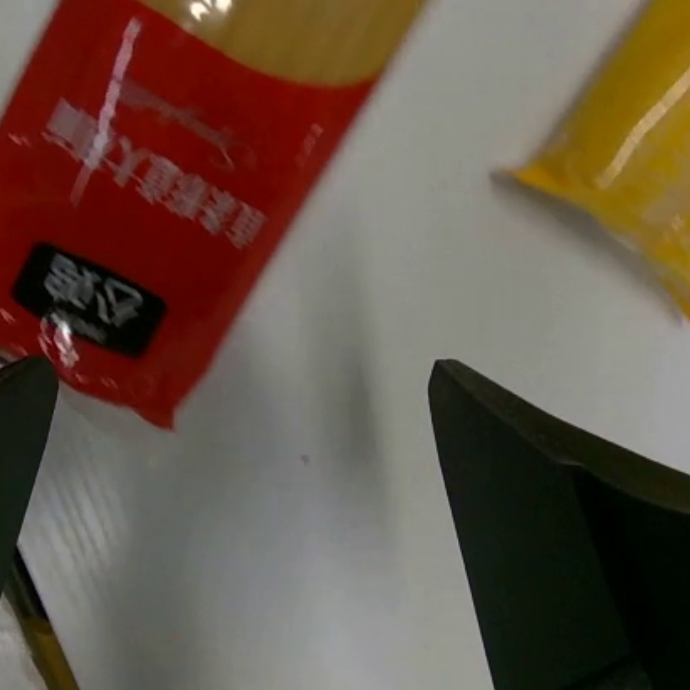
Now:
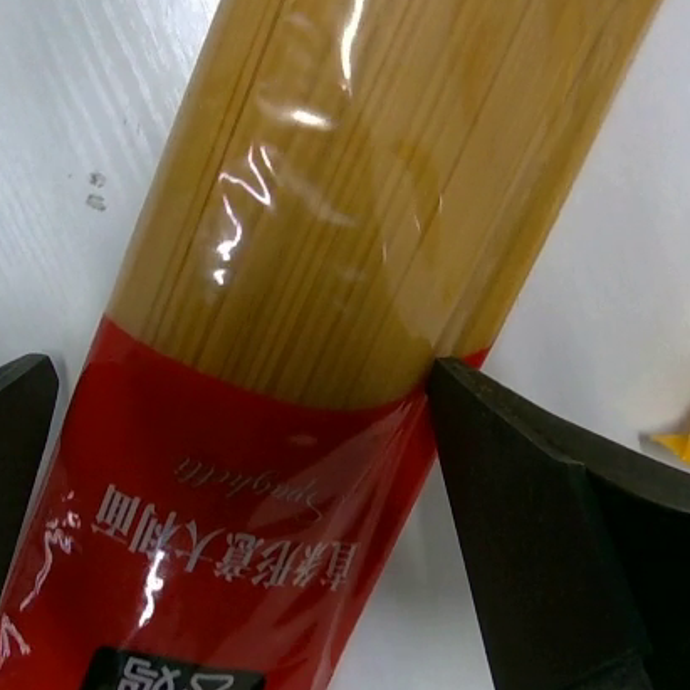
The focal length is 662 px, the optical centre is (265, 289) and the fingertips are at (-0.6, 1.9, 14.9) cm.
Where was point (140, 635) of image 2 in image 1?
[68, 234]
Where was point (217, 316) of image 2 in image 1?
out of view
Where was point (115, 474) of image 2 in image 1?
[67, 89]
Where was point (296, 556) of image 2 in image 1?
[206, 195]
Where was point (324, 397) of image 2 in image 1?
[269, 63]
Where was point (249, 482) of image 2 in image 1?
[181, 116]
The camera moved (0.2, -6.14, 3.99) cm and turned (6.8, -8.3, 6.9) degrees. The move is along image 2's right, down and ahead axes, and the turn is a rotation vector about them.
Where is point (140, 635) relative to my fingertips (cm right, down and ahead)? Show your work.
Same point in image 1: (68, 234)
Lens distortion: small
Corrected for the turn = (68, 234) rotated by (-6.8, 8.3, -6.9) degrees = (168, 331)
Disparity in y = 331 - 635 = -304 px
Pixels from centre = 331 - 289 = 42 px
Depth = (focal length · move down - pixels from centre · move ahead) / disparity = (662 · (-6.14) - 42 · 3.99) / (-304) = (-4064.68 - 167.58) / (-304) = -4232.26 / (-304) = 13.9 cm
Right of the camera ≈ -2.7 cm
Down from the camera ≈ 7.4 cm
From the fingertips = (right, down, depth) - fingertips = (-2.7, 7.4, 13.9) - (-0.6, 1.9, 14.9) = (-2.1, 5.5, -1.0) cm
Between the fingers? no
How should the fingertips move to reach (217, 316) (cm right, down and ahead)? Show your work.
Same point in image 1: out of view, so can't triangulate
Depth by eye ≈ 13.0 cm
Right of the camera = (x - centre x) · depth / focal length = (217 - 265) · 13.0 / 662 = -0.9 cm
Down from the camera = (y - centre y) · depth / focal length = (316 - 289) · 13.0 / 662 = 0.5 cm
From the fingertips = (right, down, depth) - fingertips = (-0.9, 0.5, 13.0) - (-0.6, 1.9, 14.9) = (-0.3, -1.4, -1.9) cm
Between the fingers? no
